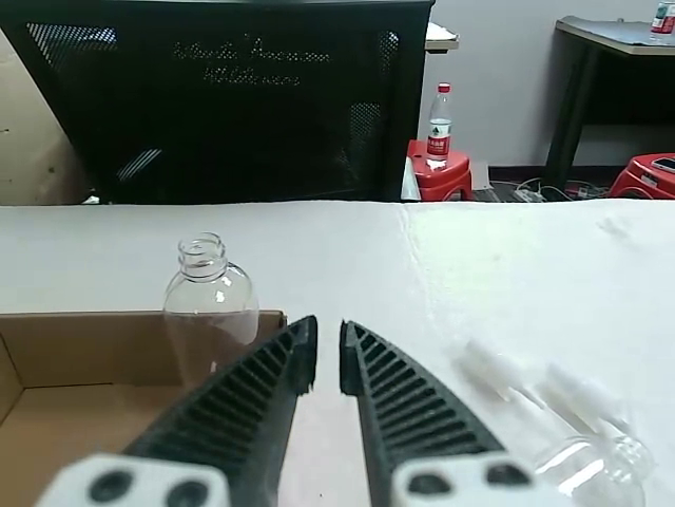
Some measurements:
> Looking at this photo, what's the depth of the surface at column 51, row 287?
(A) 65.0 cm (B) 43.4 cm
B
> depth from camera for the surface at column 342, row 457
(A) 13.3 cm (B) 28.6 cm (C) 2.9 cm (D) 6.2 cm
B
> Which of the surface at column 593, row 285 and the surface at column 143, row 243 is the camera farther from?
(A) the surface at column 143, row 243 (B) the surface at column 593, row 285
A
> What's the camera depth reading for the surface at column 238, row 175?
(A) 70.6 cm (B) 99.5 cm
A
